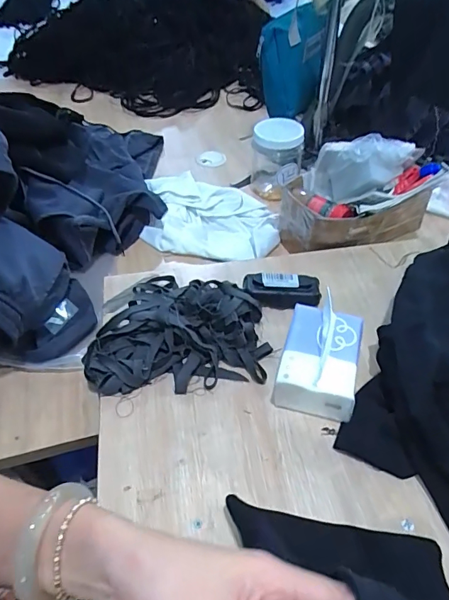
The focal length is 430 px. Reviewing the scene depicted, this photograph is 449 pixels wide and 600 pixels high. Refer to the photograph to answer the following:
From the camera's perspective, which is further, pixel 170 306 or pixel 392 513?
pixel 170 306

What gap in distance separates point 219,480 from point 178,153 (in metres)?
0.750

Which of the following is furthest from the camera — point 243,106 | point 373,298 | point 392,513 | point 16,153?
point 243,106

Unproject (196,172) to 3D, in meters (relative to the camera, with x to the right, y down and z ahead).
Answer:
(-0.061, -0.278, 0.967)

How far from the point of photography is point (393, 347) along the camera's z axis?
1.573ft

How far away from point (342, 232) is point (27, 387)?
504mm

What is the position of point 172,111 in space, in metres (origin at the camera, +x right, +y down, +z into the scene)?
(-0.130, -0.474, 1.122)

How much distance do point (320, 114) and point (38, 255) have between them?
24.80 inches

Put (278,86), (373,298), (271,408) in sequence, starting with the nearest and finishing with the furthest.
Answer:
(271,408), (373,298), (278,86)

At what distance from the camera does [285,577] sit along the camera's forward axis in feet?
0.752

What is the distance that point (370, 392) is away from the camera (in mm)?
495

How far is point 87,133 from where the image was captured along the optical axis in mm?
854

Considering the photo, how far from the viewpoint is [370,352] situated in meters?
0.557

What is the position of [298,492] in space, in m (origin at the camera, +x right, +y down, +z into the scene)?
(0.076, 0.199, 0.438)

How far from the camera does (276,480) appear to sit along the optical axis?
44.4 centimetres

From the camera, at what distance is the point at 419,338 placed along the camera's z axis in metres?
0.465

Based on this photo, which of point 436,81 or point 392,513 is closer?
point 392,513

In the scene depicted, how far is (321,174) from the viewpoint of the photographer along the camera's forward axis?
75.1 cm

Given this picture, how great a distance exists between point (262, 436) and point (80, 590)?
0.872ft

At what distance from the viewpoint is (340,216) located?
0.676 m

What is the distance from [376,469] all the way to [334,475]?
46 millimetres

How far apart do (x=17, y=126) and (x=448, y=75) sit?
708mm

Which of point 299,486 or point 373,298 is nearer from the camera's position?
point 299,486
